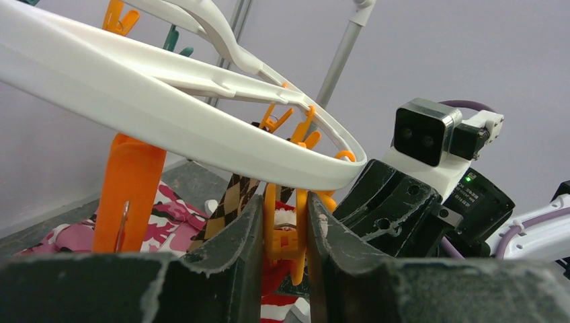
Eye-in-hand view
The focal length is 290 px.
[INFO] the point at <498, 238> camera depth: 32.6 centimeters
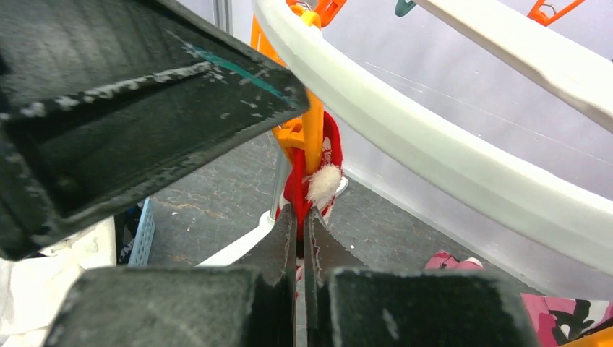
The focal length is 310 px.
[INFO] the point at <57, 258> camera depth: 36.2 centimeters
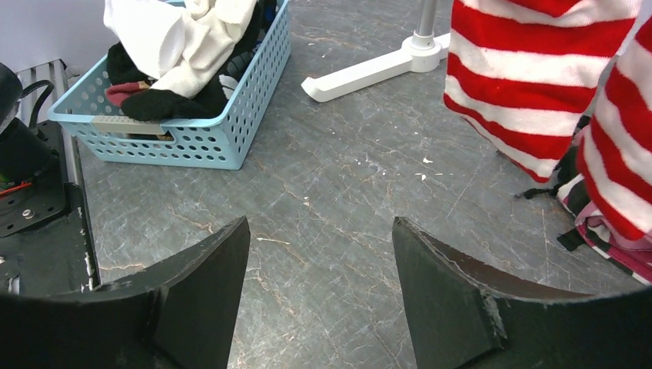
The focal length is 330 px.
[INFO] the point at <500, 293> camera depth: 6.5 centimeters
